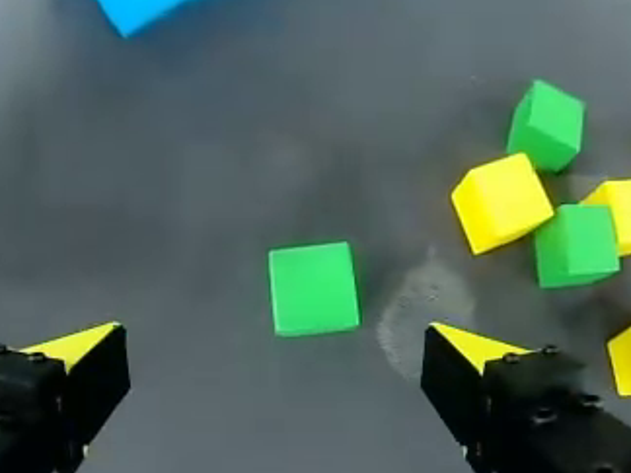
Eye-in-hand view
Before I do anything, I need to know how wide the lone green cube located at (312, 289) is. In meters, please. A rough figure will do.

0.03 meters

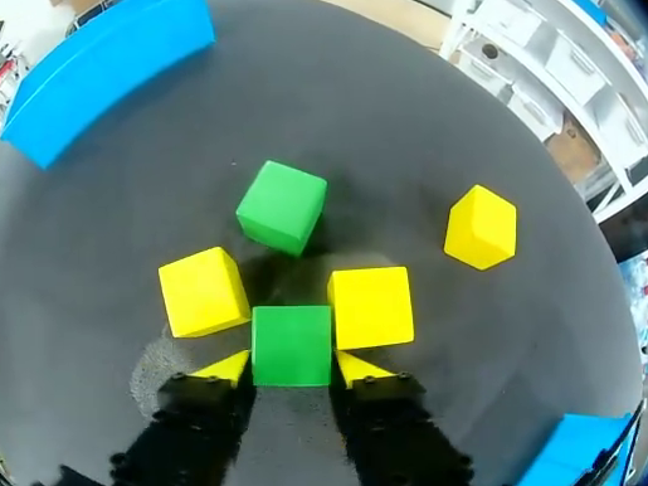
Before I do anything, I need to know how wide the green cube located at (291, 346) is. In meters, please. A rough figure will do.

0.03 meters

